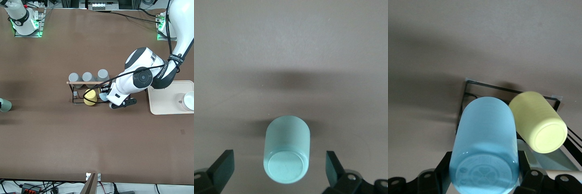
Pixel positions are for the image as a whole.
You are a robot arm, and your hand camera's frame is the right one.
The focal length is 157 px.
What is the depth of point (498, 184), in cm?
12.7
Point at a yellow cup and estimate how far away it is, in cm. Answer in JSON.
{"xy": [538, 121], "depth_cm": 23.7}
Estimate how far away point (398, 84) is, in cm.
30.0
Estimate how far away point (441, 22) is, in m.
0.272
